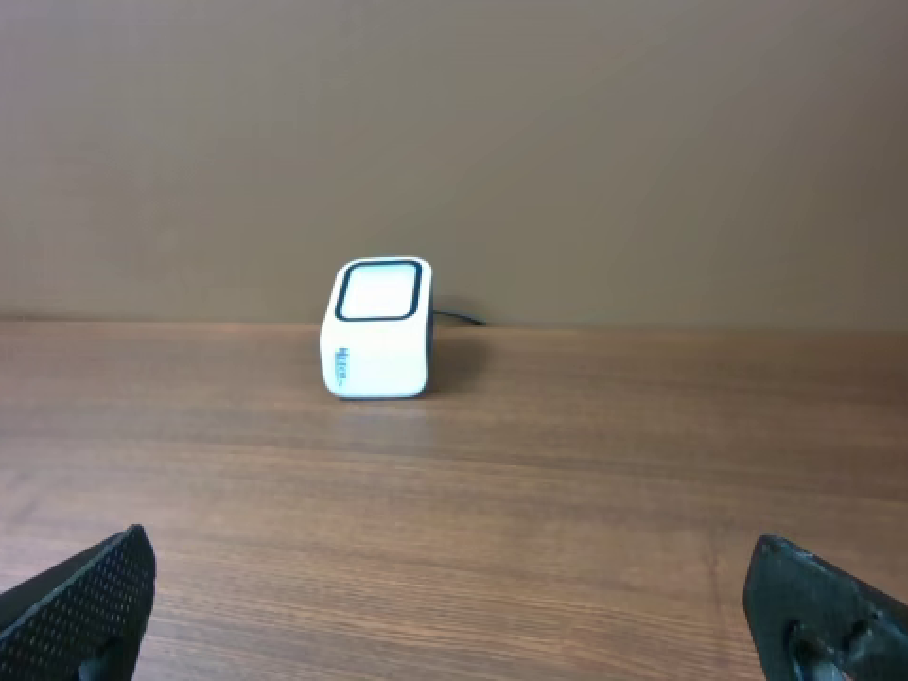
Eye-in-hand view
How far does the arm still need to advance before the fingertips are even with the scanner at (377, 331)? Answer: ~0.391 metres.
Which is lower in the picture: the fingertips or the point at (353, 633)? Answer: The point at (353, 633).
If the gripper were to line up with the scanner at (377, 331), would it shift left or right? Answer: Left.
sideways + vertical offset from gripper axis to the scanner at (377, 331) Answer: Left: 0.063 metres / down: 0.134 metres.
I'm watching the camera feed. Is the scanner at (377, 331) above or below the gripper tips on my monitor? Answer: Above.
